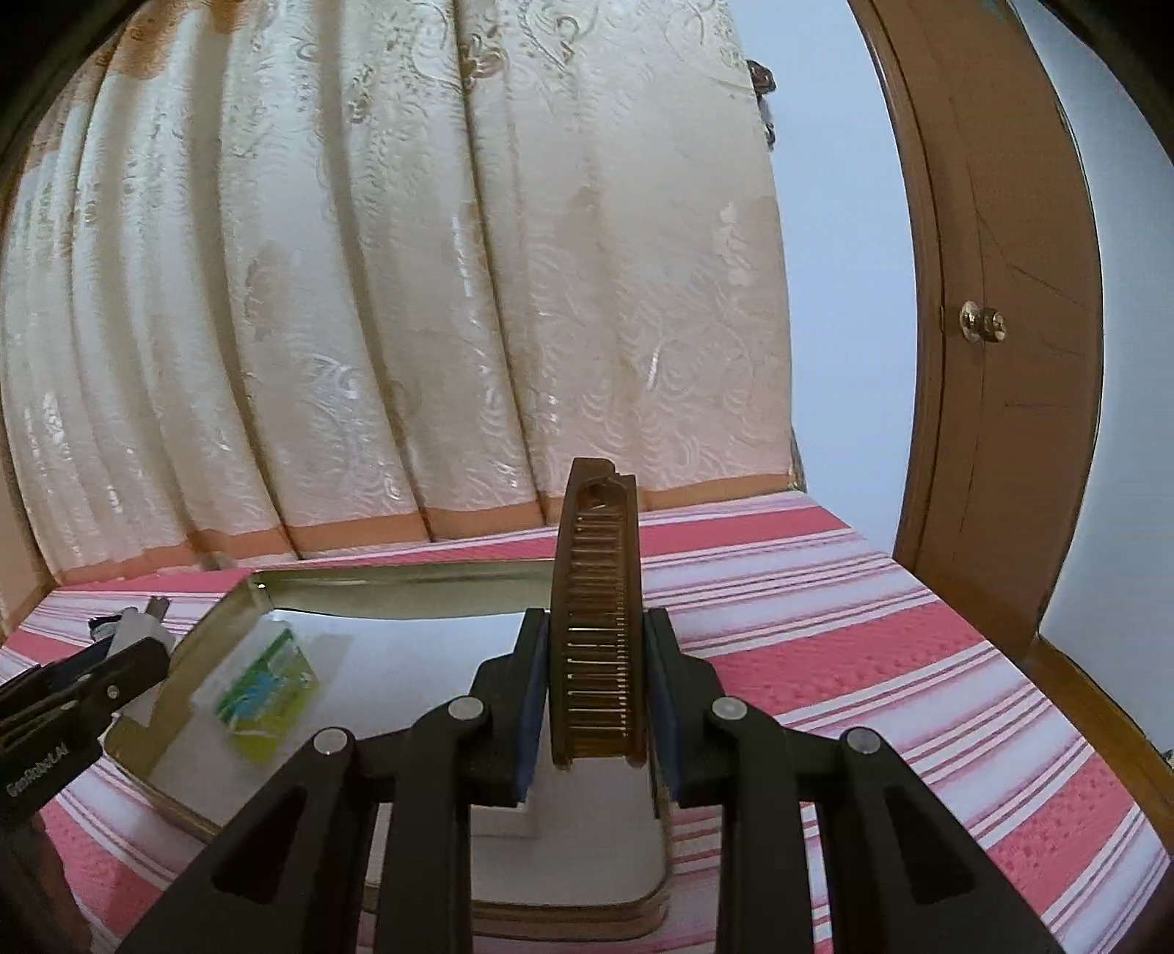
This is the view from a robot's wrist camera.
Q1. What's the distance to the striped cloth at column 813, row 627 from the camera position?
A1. 26 centimetres

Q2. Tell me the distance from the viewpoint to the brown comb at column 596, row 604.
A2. 12 centimetres

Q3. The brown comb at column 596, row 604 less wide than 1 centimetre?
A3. nope

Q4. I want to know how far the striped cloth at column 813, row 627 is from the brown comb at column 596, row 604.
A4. 20 centimetres

